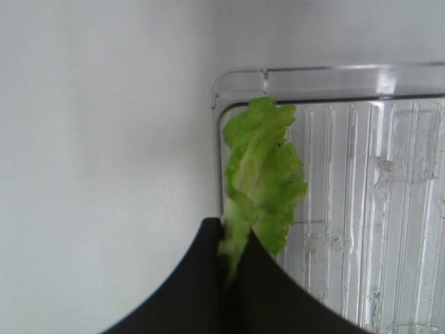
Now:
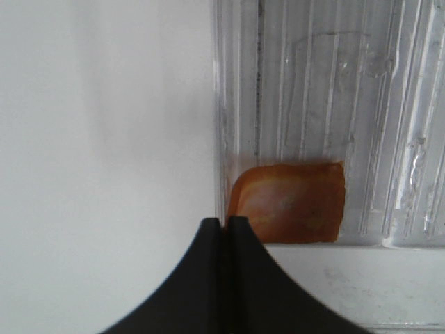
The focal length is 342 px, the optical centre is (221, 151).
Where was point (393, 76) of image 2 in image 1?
[351, 252]
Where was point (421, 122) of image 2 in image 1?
[375, 281]
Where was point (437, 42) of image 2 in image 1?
[379, 226]
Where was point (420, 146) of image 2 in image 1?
[376, 299]
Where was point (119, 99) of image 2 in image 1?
[138, 277]
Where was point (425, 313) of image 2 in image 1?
out of view
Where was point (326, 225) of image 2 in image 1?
out of view
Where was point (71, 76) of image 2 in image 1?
[99, 264]
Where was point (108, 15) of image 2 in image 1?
[131, 219]
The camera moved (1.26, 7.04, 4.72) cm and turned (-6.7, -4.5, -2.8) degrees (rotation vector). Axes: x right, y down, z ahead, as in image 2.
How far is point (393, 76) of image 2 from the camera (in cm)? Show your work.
In image 1: (351, 252)
Lens distortion: small
Without the rotation = (351, 252) rotated by (6.7, 4.5, 2.8) degrees = (374, 219)
Disparity in y = 219 - 76 = 143 px
Pixels from centre = 219 - 151 = 68 px
Depth = (focal length × move down - pixels from centre × move ahead) / disparity = (342 × 7.04 - 68 × 4.72) / 143 = (2407.68 - 320.96) / 143 = 2086.72 / 143 = 14.6 cm
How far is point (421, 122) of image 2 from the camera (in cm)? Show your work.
In image 1: (375, 281)
Lens distortion: small
Without the rotation = (375, 281) rotated by (6.7, 4.5, 2.8) degrees = (396, 249)
Disparity in y = 249 - 122 = 127 px
Pixels from centre = 249 - 151 = 98 px
Depth = (focal length × move down - pixels from centre × move ahead) / disparity = (342 × 7.04 - 98 × 4.72) / 127 = (2407.68 - 462.56) / 127 = 1945.12 / 127 = 15.3 cm
